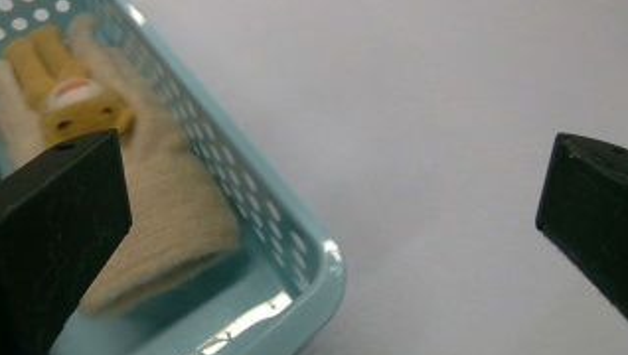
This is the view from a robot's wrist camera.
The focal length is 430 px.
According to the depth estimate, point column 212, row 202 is 19.2 centimetres from the camera.
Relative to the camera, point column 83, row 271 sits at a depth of 7.6 centimetres.
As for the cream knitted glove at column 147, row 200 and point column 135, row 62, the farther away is point column 135, row 62.
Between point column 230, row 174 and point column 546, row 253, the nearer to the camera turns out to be point column 230, row 174.
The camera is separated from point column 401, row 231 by 22.4 centimetres.
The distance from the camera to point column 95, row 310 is 16.6 centimetres.
